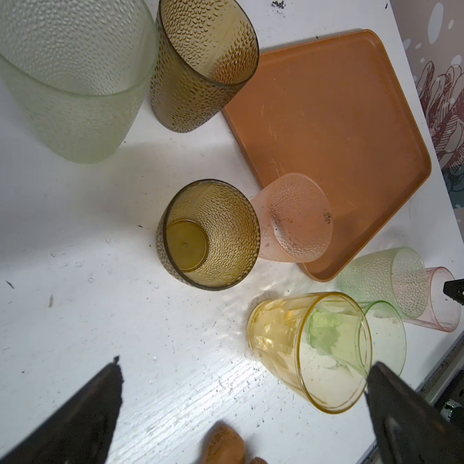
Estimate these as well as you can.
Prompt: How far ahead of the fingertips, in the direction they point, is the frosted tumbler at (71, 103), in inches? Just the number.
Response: 3.0

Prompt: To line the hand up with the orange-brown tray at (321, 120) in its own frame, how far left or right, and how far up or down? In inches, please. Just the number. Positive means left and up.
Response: [-4.5, 1.9]

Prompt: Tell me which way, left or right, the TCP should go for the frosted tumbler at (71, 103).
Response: left

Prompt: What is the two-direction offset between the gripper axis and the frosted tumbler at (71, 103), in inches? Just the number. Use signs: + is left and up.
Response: [3.2, 3.2]

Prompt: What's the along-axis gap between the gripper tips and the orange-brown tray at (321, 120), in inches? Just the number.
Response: 13.1

